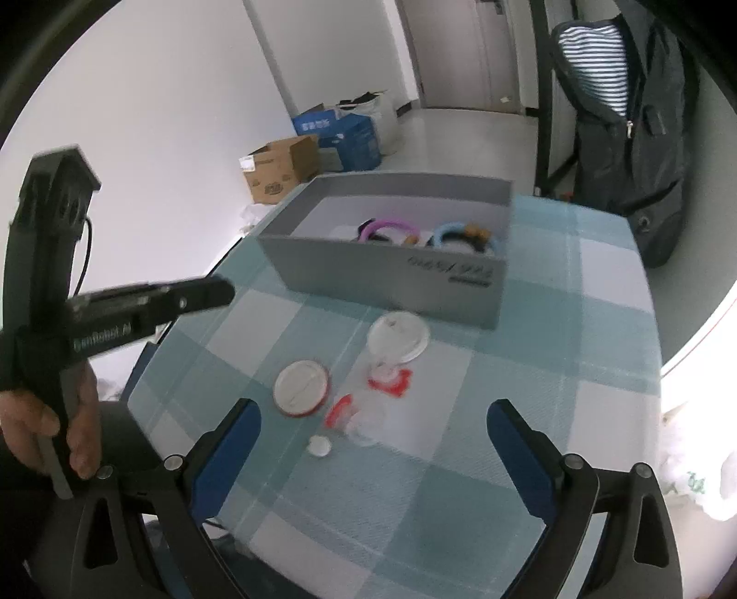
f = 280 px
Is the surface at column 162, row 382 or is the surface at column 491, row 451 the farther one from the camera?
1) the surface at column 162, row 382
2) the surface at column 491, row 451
1)

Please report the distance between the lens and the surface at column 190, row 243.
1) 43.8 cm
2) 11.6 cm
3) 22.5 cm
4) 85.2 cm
4)

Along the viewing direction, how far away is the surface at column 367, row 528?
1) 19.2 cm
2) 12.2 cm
2)

